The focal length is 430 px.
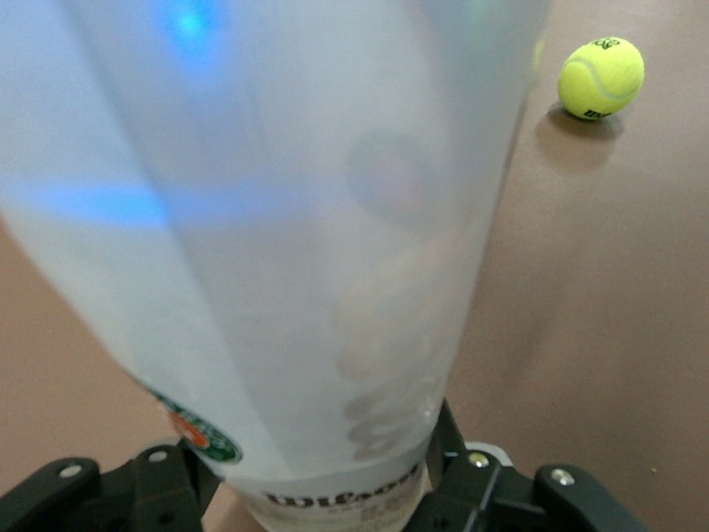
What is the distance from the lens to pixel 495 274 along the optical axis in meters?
0.28

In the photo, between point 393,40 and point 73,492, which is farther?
point 73,492

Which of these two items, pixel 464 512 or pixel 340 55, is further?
pixel 464 512

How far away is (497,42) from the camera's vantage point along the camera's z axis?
10.8 centimetres

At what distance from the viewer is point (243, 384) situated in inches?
3.19

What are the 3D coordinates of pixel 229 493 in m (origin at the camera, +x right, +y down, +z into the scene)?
(-0.058, 0.101, 0.192)

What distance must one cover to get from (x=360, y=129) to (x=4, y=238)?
321 mm

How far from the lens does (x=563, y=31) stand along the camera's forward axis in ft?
1.78

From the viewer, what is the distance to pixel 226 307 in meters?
0.07

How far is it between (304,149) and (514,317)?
0.736 ft

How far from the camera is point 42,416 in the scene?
0.21 metres

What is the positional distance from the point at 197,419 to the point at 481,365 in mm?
180

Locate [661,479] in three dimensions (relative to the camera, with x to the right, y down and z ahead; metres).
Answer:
(0.143, 0.098, 0.201)

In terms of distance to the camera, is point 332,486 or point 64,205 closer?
point 64,205

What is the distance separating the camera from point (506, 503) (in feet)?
0.34

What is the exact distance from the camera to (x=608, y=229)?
0.31m

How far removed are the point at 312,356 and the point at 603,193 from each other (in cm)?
33.5

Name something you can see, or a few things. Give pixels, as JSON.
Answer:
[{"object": "clear tennis ball tube", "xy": [310, 222]}]
